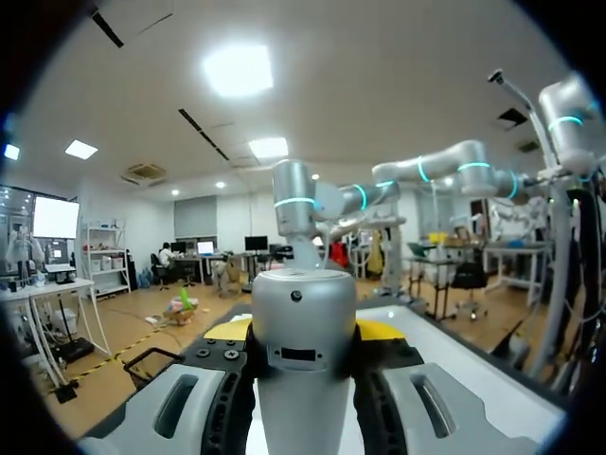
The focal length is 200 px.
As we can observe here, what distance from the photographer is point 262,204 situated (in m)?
5.211

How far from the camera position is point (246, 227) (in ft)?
16.926

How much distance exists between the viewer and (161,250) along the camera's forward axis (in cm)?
428.8

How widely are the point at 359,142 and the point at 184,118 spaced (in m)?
2.757

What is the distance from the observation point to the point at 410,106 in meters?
1.969

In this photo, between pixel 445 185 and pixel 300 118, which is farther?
pixel 445 185

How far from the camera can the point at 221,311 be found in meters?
2.685

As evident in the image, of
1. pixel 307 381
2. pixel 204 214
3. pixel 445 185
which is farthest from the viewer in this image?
pixel 204 214

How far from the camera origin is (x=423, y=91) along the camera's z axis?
1.608m

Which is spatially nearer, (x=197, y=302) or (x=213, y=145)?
(x=197, y=302)

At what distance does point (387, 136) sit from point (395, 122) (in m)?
0.416

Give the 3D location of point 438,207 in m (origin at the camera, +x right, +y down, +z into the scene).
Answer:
(3.177, -0.667, 4.093)

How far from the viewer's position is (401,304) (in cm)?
64.8

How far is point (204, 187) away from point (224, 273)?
242.4cm

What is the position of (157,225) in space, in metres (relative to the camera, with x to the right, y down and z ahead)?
(-4.169, -0.264, 4.445)

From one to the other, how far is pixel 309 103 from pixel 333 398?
2.609 metres

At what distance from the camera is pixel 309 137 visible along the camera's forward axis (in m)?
2.952

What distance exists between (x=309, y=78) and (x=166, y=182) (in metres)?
4.039

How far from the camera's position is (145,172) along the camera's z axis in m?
3.003

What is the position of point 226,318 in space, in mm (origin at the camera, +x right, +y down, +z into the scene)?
(-279, 291, 611)

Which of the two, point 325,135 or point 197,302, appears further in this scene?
point 325,135

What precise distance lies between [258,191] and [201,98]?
3622 millimetres

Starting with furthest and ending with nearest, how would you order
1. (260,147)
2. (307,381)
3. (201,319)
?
(260,147) > (201,319) > (307,381)
